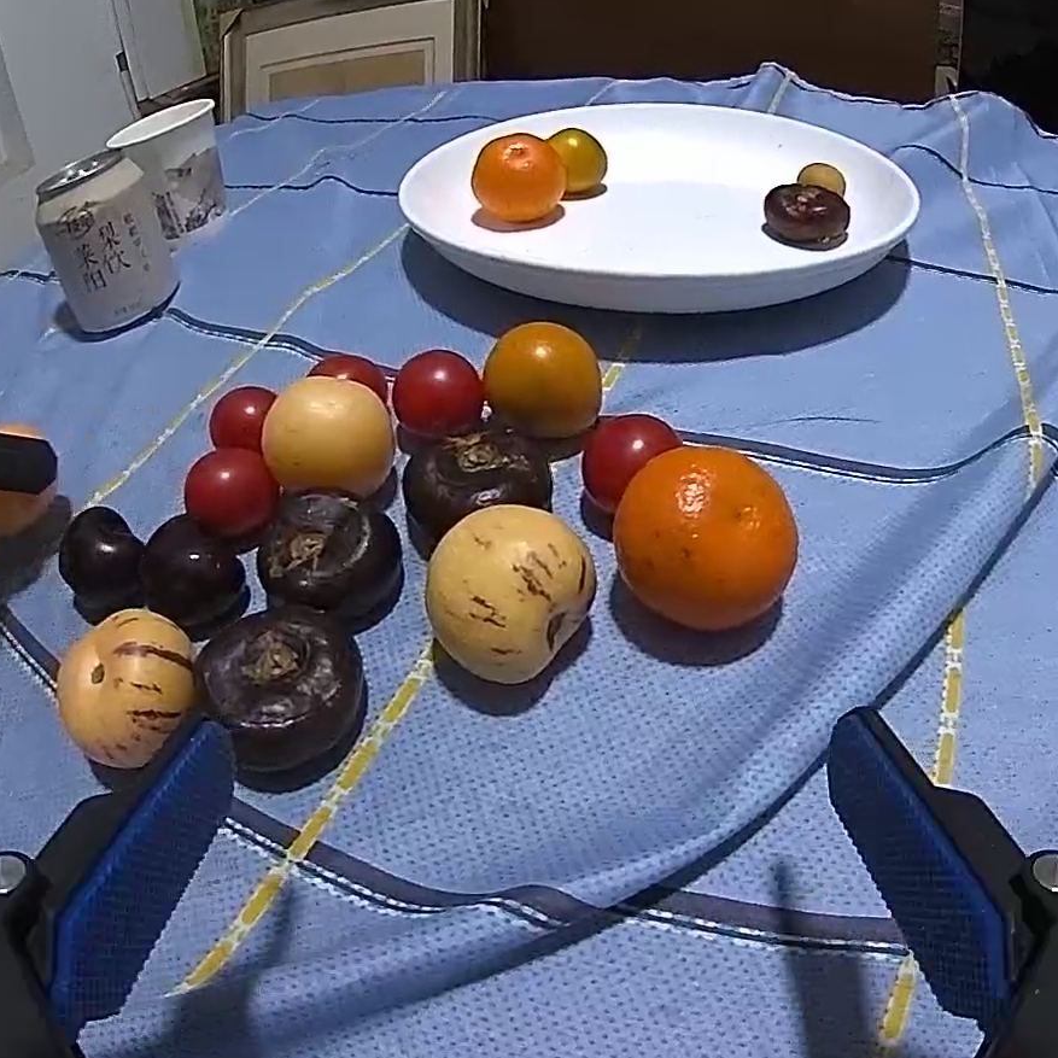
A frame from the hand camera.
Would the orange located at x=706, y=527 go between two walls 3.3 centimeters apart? No.
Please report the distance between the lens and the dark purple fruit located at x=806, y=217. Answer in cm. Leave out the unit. 30.9
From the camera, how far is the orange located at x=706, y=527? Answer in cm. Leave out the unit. 16.7
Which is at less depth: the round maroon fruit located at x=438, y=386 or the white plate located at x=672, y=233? round maroon fruit
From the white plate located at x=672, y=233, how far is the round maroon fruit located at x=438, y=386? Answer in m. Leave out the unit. 0.173
